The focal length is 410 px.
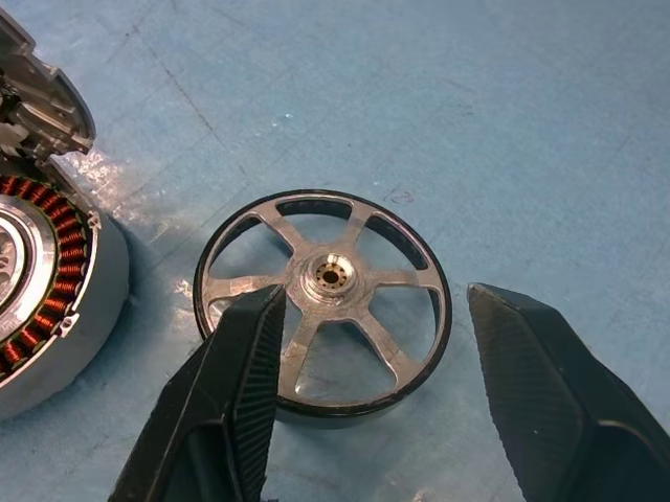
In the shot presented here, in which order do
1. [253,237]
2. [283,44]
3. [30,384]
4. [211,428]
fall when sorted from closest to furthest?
1. [211,428]
2. [30,384]
3. [253,237]
4. [283,44]

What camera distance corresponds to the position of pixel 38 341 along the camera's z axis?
0.404ft

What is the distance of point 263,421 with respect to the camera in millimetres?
75

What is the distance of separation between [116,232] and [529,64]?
0.228 meters

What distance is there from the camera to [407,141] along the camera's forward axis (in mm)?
201

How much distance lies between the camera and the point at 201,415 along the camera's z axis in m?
0.061

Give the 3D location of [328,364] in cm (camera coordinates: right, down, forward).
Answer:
(-0.1, 4.2, 15.2)

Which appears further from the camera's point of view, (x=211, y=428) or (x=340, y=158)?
(x=340, y=158)

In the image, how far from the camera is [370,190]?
0.188m

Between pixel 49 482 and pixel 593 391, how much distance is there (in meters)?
0.161

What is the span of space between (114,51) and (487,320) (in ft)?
0.743

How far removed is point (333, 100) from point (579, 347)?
0.170 m

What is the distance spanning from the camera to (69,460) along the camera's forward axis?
138mm

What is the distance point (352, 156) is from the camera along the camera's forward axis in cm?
19.5

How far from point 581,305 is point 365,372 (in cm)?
10.1

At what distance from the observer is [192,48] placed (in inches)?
8.53

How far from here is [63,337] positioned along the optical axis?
0.406ft

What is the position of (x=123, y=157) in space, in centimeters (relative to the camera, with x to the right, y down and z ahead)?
(-9.5, -4.3, 19.0)

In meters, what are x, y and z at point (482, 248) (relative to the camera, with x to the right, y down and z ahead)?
(0.068, -0.001, 0.185)

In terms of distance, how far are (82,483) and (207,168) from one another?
0.424 ft

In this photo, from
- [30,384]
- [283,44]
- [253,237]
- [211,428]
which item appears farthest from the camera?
[283,44]

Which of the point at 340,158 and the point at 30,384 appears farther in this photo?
the point at 340,158
